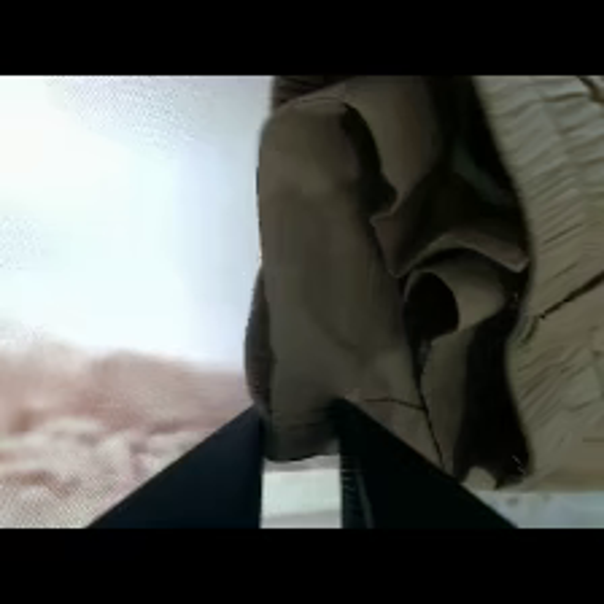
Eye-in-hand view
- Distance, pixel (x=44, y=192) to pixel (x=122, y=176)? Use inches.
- Best guess: 0.7 inches.
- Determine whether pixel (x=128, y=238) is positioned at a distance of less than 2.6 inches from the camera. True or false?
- false
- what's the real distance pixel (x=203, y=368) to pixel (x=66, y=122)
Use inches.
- About 2.5 inches, straight-line.
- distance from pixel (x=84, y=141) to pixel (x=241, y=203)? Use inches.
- roughly 1.5 inches
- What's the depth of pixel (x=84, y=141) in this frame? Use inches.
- Roughly 5.4 inches.
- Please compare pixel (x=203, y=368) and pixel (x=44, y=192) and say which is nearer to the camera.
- It looks like pixel (x=44, y=192) is nearer.
